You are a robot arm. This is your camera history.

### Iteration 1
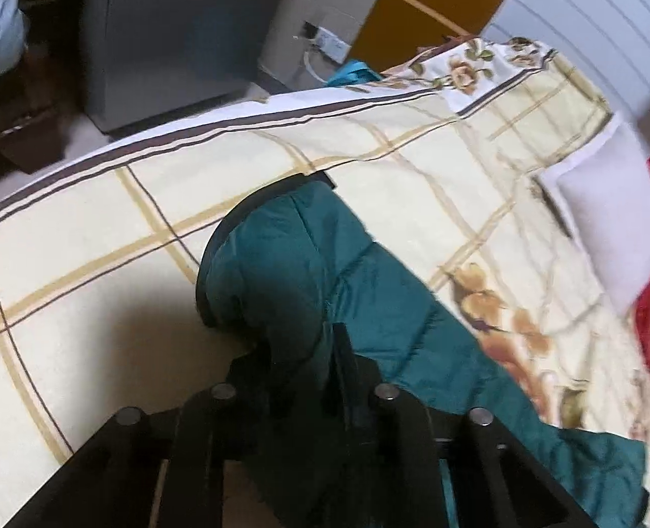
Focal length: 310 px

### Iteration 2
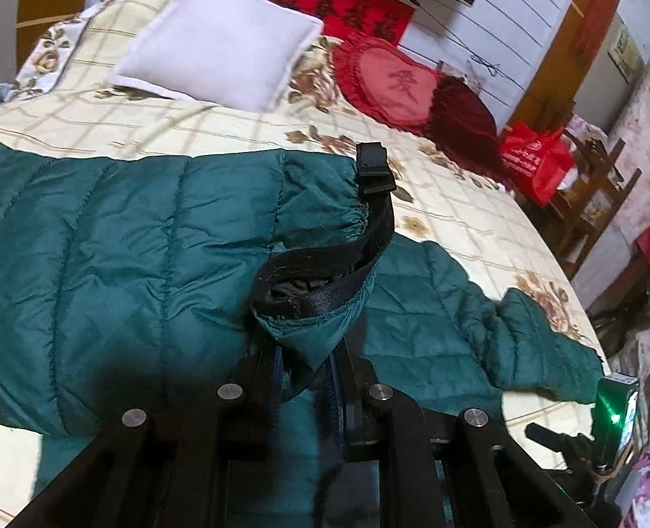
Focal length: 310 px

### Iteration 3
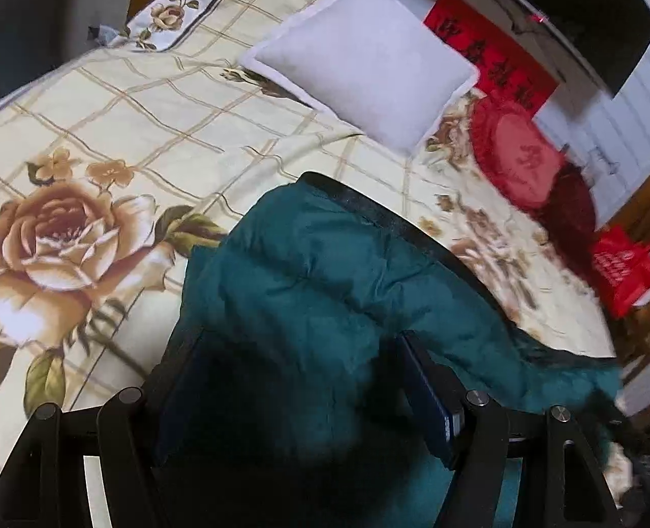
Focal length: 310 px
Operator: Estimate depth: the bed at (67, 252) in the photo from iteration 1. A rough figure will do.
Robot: Roughly 110 millimetres from the viewpoint.
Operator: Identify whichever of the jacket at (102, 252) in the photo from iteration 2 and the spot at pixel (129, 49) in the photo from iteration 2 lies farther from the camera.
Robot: The spot at pixel (129, 49) in the photo from iteration 2 is more distant.
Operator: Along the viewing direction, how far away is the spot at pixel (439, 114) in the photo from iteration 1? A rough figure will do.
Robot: Estimated at 302 millimetres.
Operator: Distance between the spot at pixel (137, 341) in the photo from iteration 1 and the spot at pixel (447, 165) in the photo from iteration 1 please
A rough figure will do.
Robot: About 274 millimetres apart.
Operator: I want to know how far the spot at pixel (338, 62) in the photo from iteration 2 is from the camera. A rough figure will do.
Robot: Roughly 884 millimetres.
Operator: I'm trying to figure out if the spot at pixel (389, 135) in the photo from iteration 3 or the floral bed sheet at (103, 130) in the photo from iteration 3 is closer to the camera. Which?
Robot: That's the floral bed sheet at (103, 130) in the photo from iteration 3.
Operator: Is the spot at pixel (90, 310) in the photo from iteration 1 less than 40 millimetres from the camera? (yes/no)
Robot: No.
